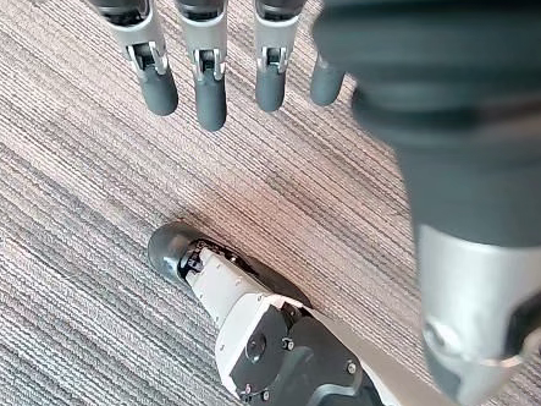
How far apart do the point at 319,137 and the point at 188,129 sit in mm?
177

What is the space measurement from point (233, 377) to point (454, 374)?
195 millimetres

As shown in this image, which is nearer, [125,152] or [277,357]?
[277,357]

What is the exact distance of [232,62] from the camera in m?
0.496

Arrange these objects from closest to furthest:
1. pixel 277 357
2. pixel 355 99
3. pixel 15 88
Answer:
pixel 355 99 < pixel 277 357 < pixel 15 88

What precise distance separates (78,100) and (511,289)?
501 mm

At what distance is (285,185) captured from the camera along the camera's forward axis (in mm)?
488

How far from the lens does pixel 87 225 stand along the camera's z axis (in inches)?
17.21

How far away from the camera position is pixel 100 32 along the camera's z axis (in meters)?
0.464

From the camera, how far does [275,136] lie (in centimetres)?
49.4

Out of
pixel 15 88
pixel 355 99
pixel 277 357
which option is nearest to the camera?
pixel 355 99

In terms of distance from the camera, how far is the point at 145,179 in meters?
0.458

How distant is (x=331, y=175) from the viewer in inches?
19.84

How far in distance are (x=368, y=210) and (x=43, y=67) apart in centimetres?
46.2

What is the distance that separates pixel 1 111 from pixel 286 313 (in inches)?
16.95

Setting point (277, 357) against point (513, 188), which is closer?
point (513, 188)

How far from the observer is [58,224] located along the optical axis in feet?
1.411

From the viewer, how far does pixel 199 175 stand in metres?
0.470

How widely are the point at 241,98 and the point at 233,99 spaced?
10mm

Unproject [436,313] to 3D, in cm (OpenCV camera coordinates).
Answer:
(2.9, 1.9, 7.0)

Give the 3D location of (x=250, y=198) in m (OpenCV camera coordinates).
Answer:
(-0.026, -0.006, 0.477)

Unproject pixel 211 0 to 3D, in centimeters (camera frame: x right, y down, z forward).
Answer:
(-1.4, -4.9, 8.6)

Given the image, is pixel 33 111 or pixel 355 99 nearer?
pixel 355 99
